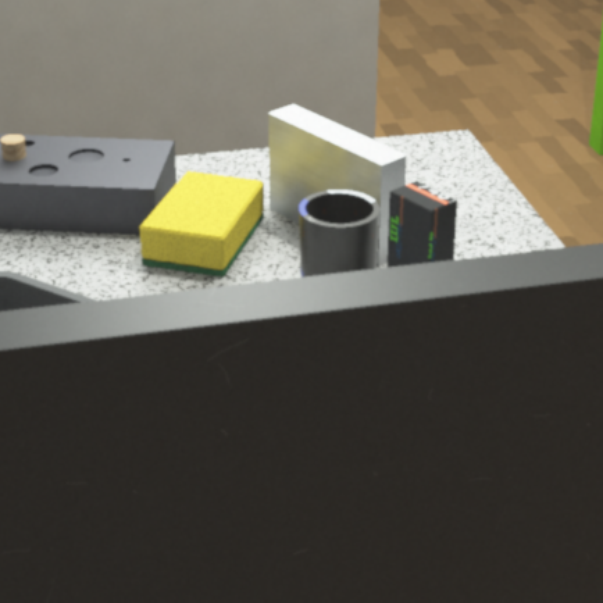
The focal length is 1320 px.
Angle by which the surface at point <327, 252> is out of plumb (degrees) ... 1
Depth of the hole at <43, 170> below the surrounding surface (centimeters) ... 0.4
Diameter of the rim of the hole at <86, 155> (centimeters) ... 2.9
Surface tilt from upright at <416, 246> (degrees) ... 0
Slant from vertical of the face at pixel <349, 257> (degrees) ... 1
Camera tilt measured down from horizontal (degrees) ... 31
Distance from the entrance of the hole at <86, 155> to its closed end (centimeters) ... 0.3
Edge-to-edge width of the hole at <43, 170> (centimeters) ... 2.3
